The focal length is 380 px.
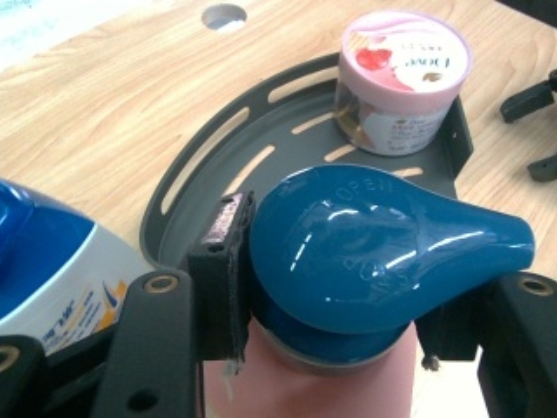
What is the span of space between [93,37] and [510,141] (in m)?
0.423

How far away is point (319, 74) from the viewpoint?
1.168 ft

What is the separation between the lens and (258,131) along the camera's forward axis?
326 millimetres

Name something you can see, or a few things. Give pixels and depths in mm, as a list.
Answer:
- teal flip cap (375, 242): 74 mm

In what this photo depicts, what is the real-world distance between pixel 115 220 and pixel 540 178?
1.088 ft

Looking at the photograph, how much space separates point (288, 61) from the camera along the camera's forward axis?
0.378 m

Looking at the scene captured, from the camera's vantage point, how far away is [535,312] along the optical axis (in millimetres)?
62

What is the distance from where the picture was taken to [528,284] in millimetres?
71

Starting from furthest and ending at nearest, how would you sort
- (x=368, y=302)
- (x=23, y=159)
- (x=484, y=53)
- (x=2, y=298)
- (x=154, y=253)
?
(x=484, y=53)
(x=23, y=159)
(x=154, y=253)
(x=2, y=298)
(x=368, y=302)

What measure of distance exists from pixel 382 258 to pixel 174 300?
4.0 cm

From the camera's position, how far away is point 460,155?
11.26 inches

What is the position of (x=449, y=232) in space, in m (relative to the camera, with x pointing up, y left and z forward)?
(-0.005, -0.035, 0.075)

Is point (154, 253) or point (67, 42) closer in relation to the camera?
point (154, 253)

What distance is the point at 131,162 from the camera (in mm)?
314

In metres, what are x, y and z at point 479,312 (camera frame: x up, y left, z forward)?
(-0.022, -0.042, 0.078)

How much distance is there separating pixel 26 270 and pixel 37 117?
292 mm

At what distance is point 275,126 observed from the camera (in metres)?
0.330

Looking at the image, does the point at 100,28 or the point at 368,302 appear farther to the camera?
the point at 100,28
